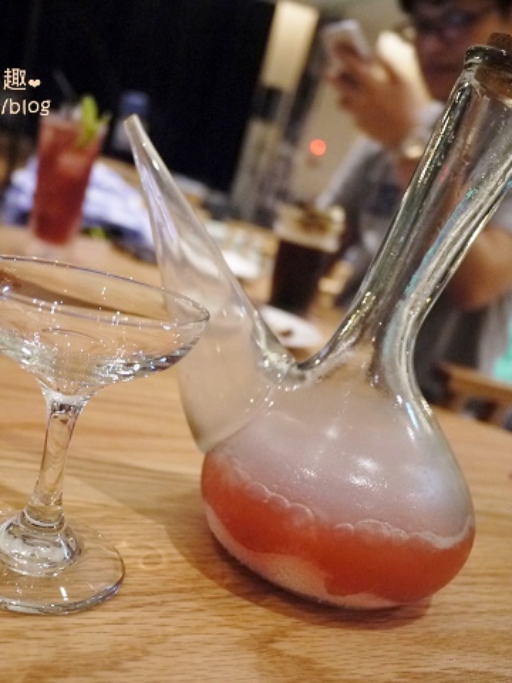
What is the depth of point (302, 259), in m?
0.971
